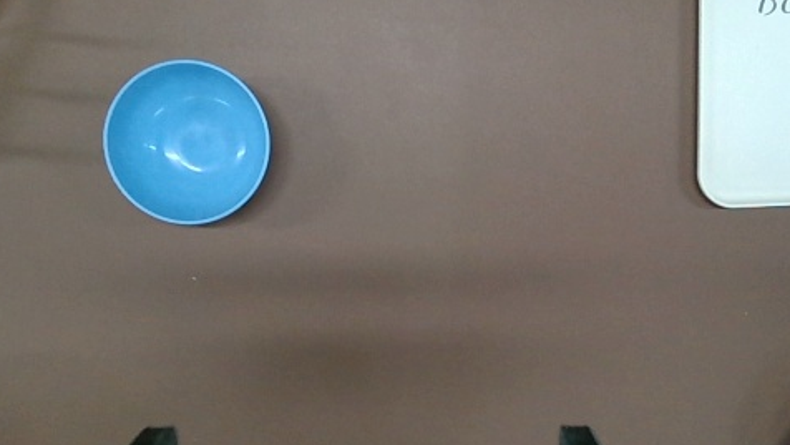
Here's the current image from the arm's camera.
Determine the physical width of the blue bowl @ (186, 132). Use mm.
Roughly 135mm.
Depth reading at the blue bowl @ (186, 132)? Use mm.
Roughly 568mm from the viewpoint.
